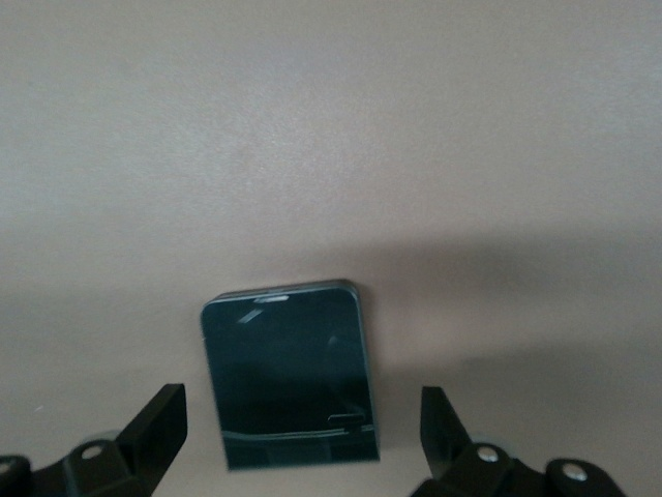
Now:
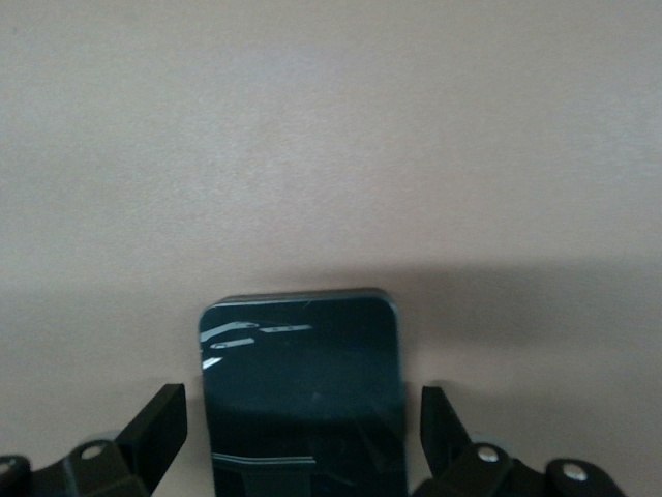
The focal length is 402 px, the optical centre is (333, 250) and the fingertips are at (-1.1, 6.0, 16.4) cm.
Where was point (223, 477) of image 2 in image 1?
[236, 451]
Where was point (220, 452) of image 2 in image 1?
[231, 431]
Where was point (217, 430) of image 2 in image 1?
[225, 411]
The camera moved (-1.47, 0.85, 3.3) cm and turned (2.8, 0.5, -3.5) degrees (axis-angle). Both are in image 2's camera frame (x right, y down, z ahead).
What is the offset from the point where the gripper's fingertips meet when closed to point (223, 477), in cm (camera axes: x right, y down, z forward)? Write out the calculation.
Same point in image 1: (236, 451)
Lens distortion: small
With the camera's turn undone = (236, 451) rotated by (-2.8, -0.5, 3.5) degrees = (217, 470)
Shift in y = 470 − 477 = -7 px, too small to triangulate
Depth ≈ 14.5 cm
Right of the camera = (x − centre x) × depth / focal length = (223 − 333) × 14.5 / 402 = -4.0 cm
Down from the camera = (y − centre y) × depth / focal length = (477 − 250) × 14.5 / 402 = 8.2 cm
From the fingertips = (right, down, depth) − fingertips = (-4.0, 8.2, 14.5) − (-1.1, 6.0, 16.4) = (-2.9, 2.2, -1.9) cm
Between the fingers? no
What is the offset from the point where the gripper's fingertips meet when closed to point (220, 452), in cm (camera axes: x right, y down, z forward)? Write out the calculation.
Same point in image 1: (231, 431)
Lens distortion: too large to triangulate
Depth ≈ 14.5 cm
Right of the camera = (x − centre x) × depth / focal length = (220 − 333) × 14.5 / 402 = -4.1 cm
Down from the camera = (y − centre y) × depth / focal length = (452 − 250) × 14.5 / 402 = 7.3 cm
From the fingertips = (right, down, depth) − fingertips = (-4.1, 7.3, 14.5) − (-1.1, 6.0, 16.4) = (-3.0, 1.3, -1.9) cm
Between the fingers? maybe
